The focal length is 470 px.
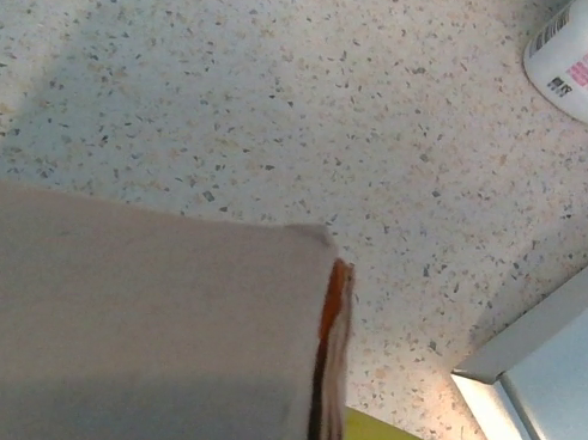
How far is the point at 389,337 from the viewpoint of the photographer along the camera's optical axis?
0.630 feet

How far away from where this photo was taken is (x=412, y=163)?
0.216 m

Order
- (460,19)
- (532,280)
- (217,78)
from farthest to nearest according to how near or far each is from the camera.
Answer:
(460,19) > (532,280) > (217,78)

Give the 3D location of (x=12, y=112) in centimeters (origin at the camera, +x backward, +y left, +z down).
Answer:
(-17.0, 10.4, -3.9)

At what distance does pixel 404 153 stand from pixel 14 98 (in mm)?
160

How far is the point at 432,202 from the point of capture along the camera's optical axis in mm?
214

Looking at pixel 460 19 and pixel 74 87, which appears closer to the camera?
pixel 74 87

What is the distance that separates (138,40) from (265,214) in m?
0.088

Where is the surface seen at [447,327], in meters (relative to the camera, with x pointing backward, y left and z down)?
(-0.201, -0.066, 0.046)

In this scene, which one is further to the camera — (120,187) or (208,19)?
(208,19)

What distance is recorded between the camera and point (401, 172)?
8.39 inches

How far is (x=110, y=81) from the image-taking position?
0.184 m

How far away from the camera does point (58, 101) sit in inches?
6.94

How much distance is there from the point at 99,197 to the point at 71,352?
0.123 m

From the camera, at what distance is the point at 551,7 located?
268 mm

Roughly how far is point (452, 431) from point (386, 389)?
3.4cm

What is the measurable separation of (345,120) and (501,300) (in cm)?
10.7

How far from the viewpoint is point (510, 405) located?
0.167 meters

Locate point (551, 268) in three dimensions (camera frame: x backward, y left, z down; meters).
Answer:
(-0.225, -0.122, 0.023)

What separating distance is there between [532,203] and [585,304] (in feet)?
0.193

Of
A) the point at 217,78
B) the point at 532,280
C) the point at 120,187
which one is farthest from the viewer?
the point at 532,280

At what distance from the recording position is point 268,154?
196mm
